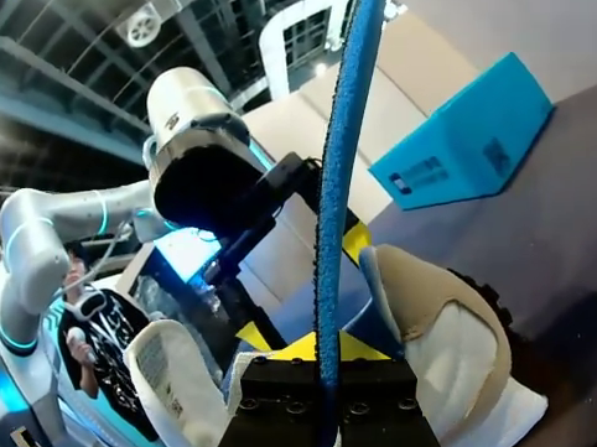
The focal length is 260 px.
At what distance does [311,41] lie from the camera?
4.906 metres

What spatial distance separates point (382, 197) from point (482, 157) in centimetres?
187.0

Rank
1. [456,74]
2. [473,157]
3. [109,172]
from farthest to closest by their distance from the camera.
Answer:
1. [109,172]
2. [456,74]
3. [473,157]

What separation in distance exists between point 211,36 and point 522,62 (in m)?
4.851

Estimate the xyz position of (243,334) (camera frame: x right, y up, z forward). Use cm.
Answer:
(-4.3, -8.2, 18.0)

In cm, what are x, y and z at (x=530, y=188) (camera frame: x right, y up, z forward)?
(27.4, 4.7, 21.8)

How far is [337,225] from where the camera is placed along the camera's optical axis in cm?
7.2

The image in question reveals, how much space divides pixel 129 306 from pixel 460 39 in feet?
8.283

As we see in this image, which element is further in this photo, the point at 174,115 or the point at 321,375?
the point at 174,115

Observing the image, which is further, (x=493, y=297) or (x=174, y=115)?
(x=174, y=115)

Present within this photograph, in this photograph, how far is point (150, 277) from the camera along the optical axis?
7.198ft

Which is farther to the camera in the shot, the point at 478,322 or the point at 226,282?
the point at 226,282

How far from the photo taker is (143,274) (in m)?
2.217

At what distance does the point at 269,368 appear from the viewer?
0.260 feet

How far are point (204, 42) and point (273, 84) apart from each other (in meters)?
1.826

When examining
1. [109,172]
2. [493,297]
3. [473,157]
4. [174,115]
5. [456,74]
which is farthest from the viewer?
[109,172]

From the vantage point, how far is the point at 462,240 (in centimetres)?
27.6

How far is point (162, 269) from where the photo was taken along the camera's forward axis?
2181mm

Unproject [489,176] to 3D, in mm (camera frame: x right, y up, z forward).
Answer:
(257, 69, 282)

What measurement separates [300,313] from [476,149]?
50.2cm

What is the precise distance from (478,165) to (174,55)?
5.049 metres

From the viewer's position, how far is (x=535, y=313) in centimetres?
11.1

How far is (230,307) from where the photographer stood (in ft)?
0.640
